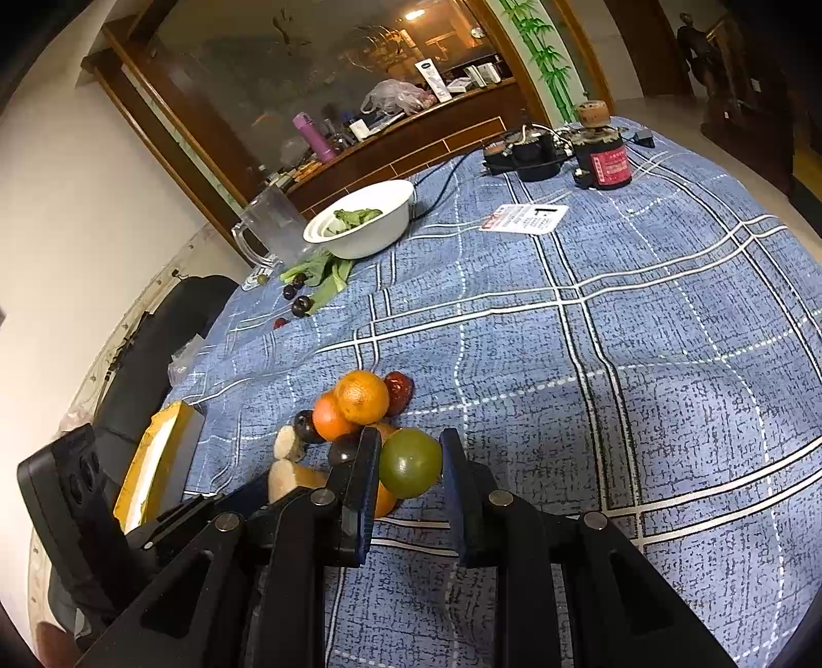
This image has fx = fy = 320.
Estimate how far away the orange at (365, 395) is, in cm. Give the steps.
True span ≈ 2.9 cm
Edges: (339, 407), (386, 387)
Apparent span = √((386 − 339)² + (407 − 387)²) = 51 px
Distance from the camera = focal length × true span / apparent span = 320 × 2.9 / 51 = 18.2 cm
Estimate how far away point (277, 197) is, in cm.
41.8
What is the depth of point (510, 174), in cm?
34.8
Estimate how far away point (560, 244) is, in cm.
22.1
